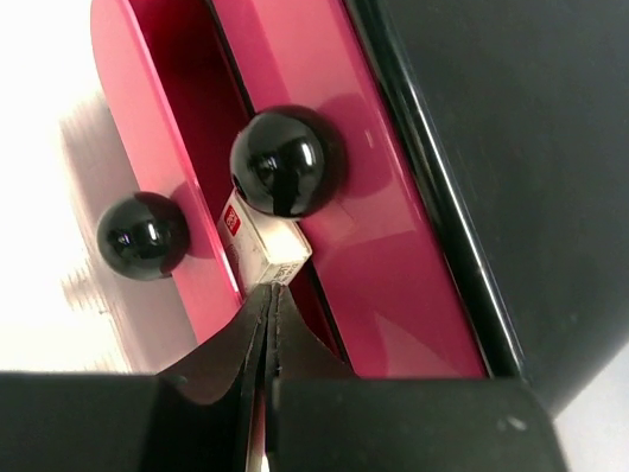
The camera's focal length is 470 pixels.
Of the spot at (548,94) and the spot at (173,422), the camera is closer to the spot at (173,422).
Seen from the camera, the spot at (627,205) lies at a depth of 15.0 centimeters.
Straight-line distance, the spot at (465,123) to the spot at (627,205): 7.4 centimeters.
